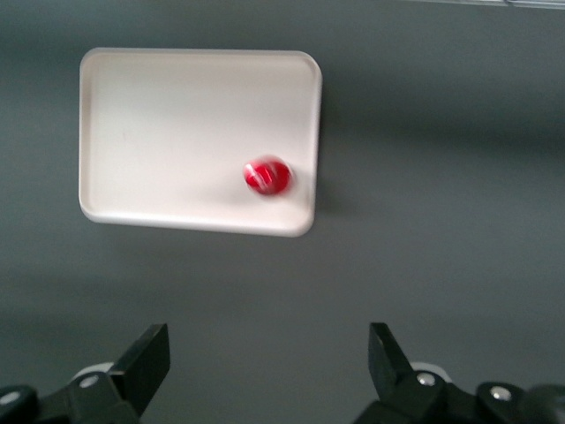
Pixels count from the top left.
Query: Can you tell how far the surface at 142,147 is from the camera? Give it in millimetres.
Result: 504
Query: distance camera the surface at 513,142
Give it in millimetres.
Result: 467
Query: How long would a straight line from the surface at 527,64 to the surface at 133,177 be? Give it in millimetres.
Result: 577
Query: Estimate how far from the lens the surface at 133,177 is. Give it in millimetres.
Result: 509
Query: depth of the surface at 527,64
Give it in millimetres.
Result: 456
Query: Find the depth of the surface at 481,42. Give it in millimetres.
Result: 457
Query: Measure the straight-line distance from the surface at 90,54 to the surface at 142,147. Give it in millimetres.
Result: 156
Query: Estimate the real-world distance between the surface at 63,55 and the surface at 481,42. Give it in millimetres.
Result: 598
